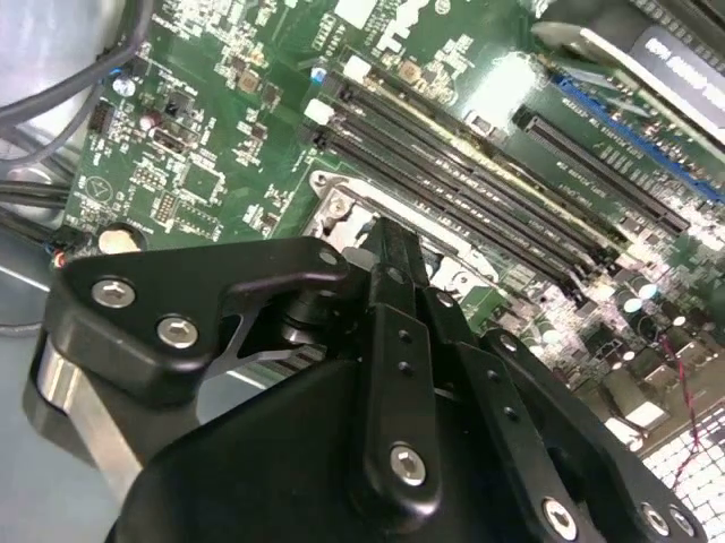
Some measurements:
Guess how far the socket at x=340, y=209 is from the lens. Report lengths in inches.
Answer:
8.0 in
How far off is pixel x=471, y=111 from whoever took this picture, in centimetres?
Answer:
18.5 cm
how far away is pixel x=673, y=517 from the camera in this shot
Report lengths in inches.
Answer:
3.1 in
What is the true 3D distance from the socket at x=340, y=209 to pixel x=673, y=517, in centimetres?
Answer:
15.7 cm
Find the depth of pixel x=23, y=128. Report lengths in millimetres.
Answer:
209 mm
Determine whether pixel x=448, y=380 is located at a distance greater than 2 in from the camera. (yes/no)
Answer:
yes
